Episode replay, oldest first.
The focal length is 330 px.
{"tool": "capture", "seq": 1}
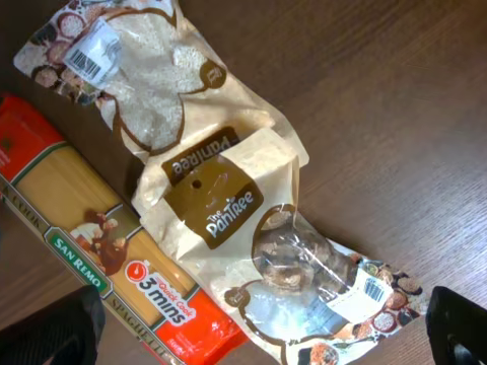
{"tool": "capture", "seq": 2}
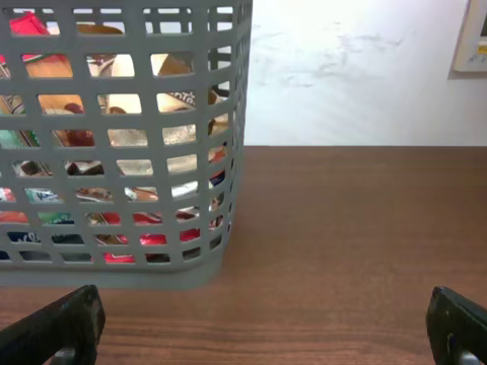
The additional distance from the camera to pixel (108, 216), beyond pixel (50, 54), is 6.9 centimetres.
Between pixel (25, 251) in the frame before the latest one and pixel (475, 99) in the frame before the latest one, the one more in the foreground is pixel (475, 99) in the frame before the latest one.
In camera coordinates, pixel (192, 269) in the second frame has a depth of 30.7 centimetres.
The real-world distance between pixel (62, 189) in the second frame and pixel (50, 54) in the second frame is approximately 9.4 centimetres.
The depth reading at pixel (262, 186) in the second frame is 49.2 centimetres.
